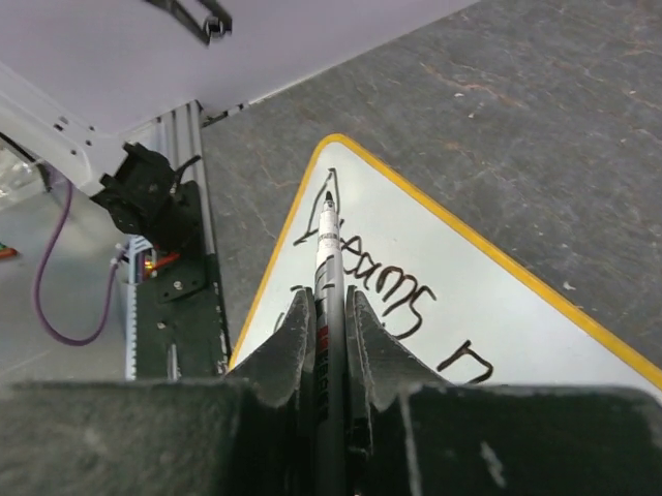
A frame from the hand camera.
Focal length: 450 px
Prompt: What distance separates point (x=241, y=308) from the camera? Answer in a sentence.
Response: The range from the camera to point (x=241, y=308) is 530 mm.

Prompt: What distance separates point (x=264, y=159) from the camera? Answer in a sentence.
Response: The range from the camera to point (x=264, y=159) is 662 mm.

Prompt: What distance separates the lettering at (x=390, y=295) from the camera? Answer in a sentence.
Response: The range from the camera to the lettering at (x=390, y=295) is 298 mm.

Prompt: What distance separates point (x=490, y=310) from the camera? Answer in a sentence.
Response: The range from the camera to point (x=490, y=310) is 244 mm.

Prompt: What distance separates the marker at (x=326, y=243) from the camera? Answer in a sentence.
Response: The range from the camera to the marker at (x=326, y=243) is 165 mm.

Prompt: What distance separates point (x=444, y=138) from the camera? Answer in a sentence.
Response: The range from the camera to point (x=444, y=138) is 576 mm.

